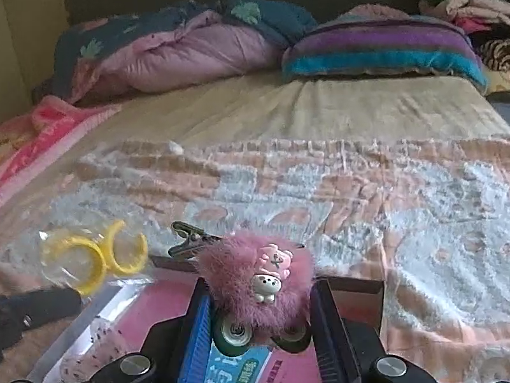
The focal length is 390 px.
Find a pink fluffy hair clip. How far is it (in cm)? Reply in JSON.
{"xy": [260, 278], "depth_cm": 10.9}
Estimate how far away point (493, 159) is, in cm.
59.0
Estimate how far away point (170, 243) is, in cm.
54.1
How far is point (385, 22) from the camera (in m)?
1.11
